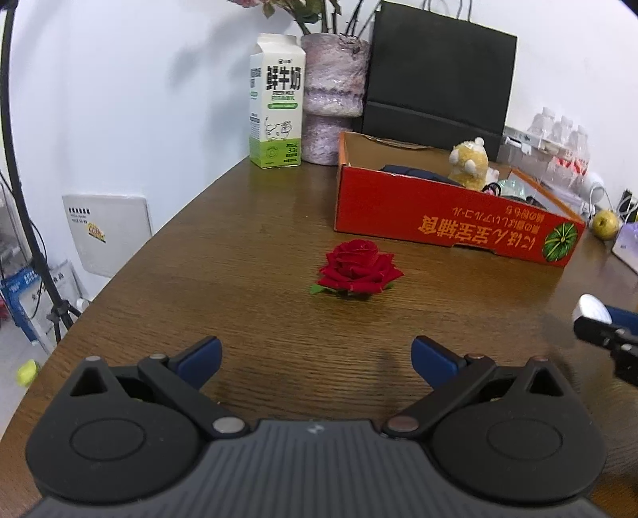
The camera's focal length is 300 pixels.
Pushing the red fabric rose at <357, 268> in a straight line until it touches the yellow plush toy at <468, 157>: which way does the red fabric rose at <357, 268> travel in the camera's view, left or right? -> right
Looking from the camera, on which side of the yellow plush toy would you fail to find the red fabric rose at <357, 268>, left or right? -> right
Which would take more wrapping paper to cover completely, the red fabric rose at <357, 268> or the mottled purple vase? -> the mottled purple vase
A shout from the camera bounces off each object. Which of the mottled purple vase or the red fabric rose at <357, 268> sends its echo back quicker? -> the red fabric rose
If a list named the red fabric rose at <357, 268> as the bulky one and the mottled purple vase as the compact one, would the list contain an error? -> yes
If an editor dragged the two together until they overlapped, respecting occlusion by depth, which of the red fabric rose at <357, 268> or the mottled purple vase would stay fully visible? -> the red fabric rose
